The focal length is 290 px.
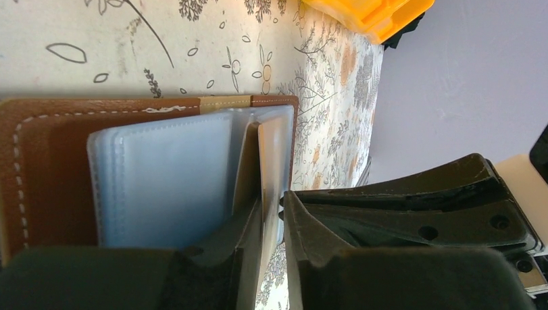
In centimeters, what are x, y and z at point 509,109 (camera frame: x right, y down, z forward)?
(52.6, -10.3, 63.5)

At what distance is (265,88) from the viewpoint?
16.1cm

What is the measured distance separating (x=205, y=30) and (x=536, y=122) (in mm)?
789

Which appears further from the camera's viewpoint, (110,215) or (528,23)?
(528,23)

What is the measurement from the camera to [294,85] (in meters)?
0.20

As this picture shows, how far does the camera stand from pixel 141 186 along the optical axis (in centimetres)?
7.4

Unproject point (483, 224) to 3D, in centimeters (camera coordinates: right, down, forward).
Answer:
(10.7, 3.6, 14.5)

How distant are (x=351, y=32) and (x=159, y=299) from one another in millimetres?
346

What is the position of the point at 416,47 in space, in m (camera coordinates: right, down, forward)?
(0.337, -0.254, 0.678)

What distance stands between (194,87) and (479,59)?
73.8cm

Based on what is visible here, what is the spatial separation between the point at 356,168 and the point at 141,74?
1.701ft

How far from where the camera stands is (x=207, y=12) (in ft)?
0.36

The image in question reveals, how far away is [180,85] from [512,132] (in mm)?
790

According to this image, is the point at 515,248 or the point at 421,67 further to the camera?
the point at 421,67

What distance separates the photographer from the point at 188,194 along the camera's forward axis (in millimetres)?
92

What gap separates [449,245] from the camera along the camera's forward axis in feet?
0.47

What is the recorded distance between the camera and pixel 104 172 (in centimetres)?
6.7

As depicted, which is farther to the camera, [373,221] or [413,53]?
[413,53]

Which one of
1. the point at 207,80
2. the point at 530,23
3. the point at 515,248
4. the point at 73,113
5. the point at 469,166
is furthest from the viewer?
the point at 530,23

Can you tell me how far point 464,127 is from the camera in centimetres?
68.2

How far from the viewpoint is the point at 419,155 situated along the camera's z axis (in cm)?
74.4

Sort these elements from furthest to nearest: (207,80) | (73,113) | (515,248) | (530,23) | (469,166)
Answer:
1. (530,23)
2. (469,166)
3. (515,248)
4. (207,80)
5. (73,113)

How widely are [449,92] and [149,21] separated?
74.9 centimetres
